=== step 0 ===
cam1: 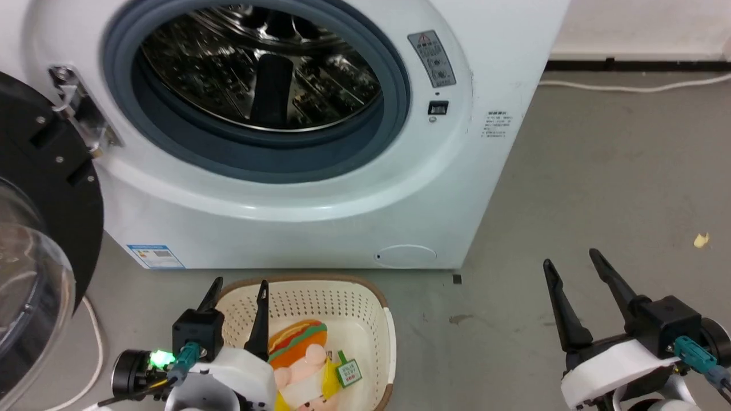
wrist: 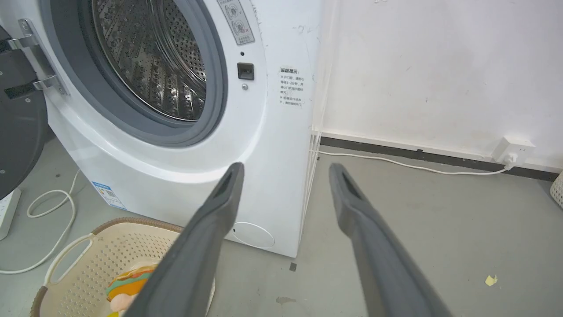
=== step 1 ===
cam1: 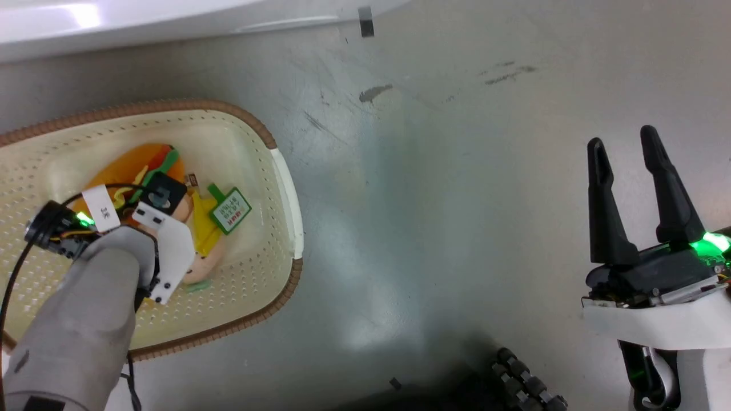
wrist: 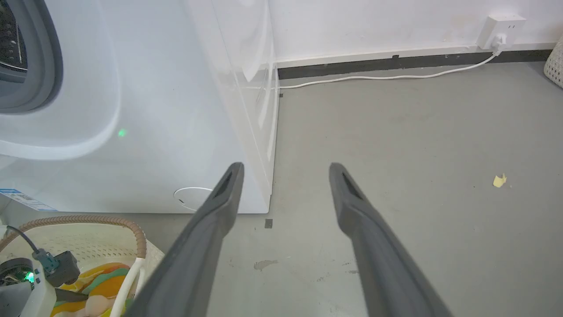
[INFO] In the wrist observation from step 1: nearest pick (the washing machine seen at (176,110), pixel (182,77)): pixel (182,77)
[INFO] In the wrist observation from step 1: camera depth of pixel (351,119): 62 cm
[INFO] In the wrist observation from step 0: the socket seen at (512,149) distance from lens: 71 cm
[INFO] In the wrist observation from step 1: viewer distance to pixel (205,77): 20 cm
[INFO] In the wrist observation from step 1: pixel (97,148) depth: 30 cm
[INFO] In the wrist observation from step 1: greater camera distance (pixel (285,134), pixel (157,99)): pixel (285,134)
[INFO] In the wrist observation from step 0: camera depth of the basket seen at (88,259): 46 cm
